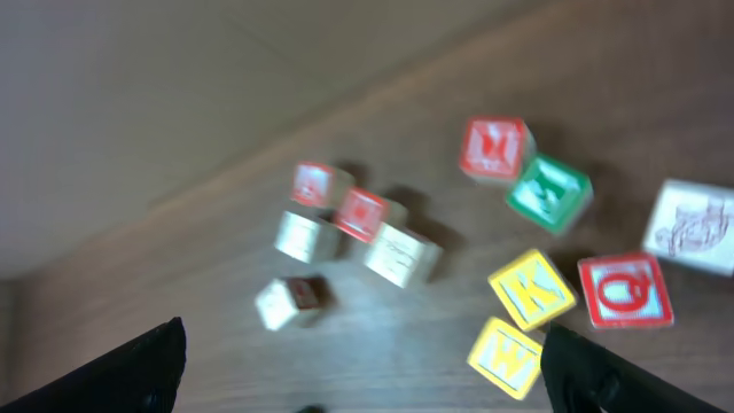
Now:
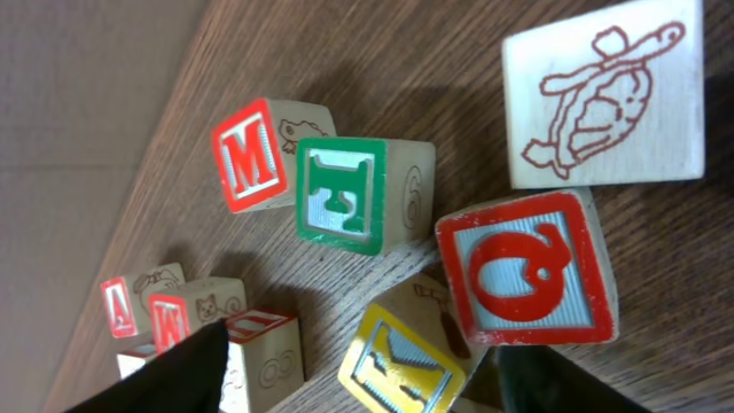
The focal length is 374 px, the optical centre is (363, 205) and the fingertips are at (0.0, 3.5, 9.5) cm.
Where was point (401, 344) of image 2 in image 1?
[541, 276]
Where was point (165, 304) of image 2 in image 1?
[368, 200]
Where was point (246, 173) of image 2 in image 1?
[483, 151]
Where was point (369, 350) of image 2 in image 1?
[518, 273]
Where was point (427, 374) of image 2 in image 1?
[547, 295]
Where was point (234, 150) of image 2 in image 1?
[483, 136]
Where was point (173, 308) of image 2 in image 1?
[376, 205]
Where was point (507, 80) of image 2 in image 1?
[661, 198]
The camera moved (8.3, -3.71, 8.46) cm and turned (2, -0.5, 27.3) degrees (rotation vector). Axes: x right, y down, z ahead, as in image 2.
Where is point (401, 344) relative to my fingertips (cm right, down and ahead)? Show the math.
Same point in image 1: (541, 276)
Lens distortion: small
Corrected for the turn = (541, 276) rotated by (-2, 0.5, -27.3) degrees = (561, 198)
Disparity in x = 561 - 401 = 160 px
Pixels from centre = 561 - 363 = 198 px
Depth = (focal length · move right - pixels from centre · move ahead) / disparity = (374 · 8.3 - 198 · 8.46) / 160 = (3104.2 - 1675.08) / 160 = 1429.12 / 160 = 8.9 cm
Right of the camera = (x - centre x) · depth / focal length = (401 - 363) · 8.9 / 374 = 0.9 cm
Down from the camera = (y - centre y) · depth / focal length = (344 - 205) · 8.9 / 374 = 3.3 cm
From the fingertips = (right, down, depth) - fingertips = (0.9, 3.3, 8.9) - (0.0, 3.5, 9.5) = (0.9, -0.2, -0.6) cm
Between the fingers? yes
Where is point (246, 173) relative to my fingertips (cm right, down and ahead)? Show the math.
Same point in image 1: (483, 151)
Lens distortion: small
Corrected for the turn = (483, 151) rotated by (-2, 0.5, -27.3) degrees = (451, 114)
Disparity in x = 451 - 246 = 205 px
Pixels from centre = 451 - 363 = 88 px
Depth = (focal length · move right - pixels from centre · move ahead) / disparity = (374 · 8.3 - 88 · 8.46) / 205 = (3104.2 - 744.48) / 205 = 2359.72 / 205 = 11.5 cm
Right of the camera = (x - centre x) · depth / focal length = (246 - 363) · 11.5 / 374 = -3.6 cm
Down from the camera = (y - centre y) · depth / focal length = (173 - 205) · 11.5 / 374 = -1.0 cm
From the fingertips = (right, down, depth) - fingertips = (-3.6, -1.0, 11.5) - (0.0, 3.5, 9.5) = (-3.6, -4.5, 2.0) cm
Between the fingers? no
